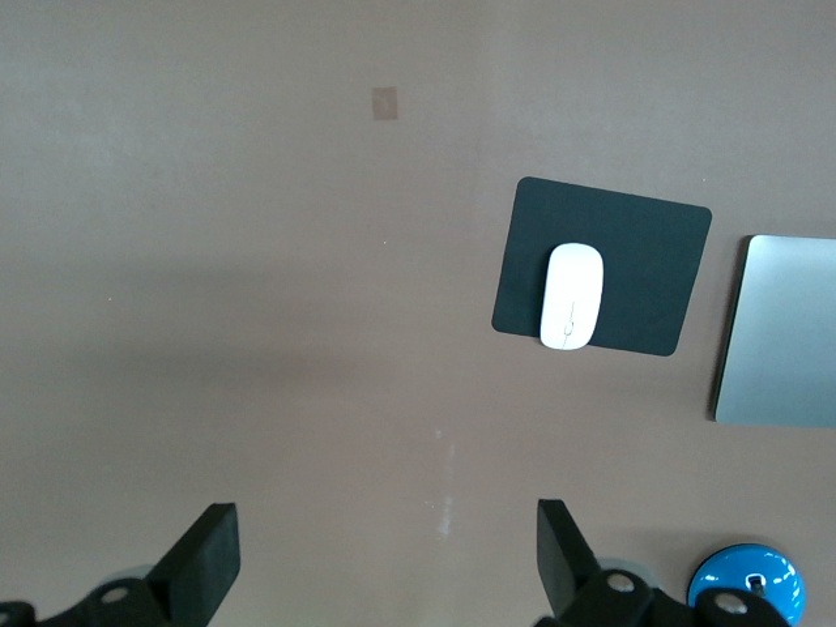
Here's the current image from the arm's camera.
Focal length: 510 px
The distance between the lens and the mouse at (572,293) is 52 cm.
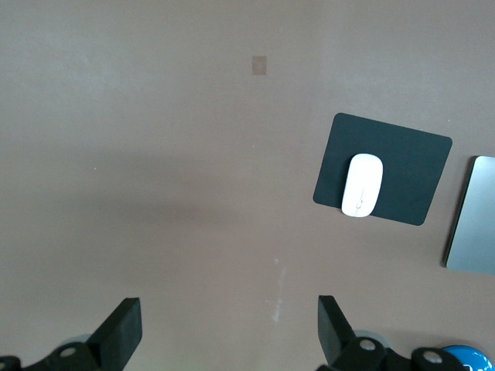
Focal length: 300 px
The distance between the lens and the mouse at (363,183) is 51 cm.
